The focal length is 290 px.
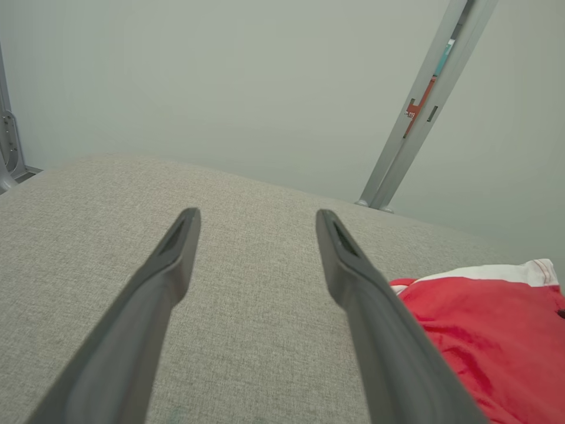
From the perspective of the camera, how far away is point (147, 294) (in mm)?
66

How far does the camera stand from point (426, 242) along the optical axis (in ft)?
1.309

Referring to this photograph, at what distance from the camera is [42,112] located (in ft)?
2.210

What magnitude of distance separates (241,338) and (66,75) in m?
0.781

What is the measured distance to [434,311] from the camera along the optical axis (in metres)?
0.228

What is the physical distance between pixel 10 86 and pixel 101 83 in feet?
0.893

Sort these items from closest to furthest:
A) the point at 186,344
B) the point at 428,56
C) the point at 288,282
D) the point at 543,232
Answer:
the point at 186,344 → the point at 288,282 → the point at 428,56 → the point at 543,232

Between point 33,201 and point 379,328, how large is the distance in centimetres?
35.3

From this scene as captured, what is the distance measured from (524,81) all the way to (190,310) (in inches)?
30.42

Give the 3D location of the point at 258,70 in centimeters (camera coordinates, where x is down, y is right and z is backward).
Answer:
(-31.1, -5.2, -61.6)

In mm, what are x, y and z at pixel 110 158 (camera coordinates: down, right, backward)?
(-79, -250, -389)

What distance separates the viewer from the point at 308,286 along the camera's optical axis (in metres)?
0.263

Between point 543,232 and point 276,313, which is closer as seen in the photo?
point 276,313

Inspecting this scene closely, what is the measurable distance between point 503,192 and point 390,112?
0.354m

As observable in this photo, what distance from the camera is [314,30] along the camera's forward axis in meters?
0.575

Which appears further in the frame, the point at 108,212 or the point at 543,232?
the point at 543,232

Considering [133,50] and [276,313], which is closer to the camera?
[276,313]

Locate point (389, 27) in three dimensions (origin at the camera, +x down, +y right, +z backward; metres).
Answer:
(-0.363, 0.211, -0.571)

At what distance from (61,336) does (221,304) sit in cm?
11.0

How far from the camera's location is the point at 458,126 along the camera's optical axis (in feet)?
2.194

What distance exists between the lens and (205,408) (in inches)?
6.50

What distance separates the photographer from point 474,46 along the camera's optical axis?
0.586m

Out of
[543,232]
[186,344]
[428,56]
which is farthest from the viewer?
[543,232]
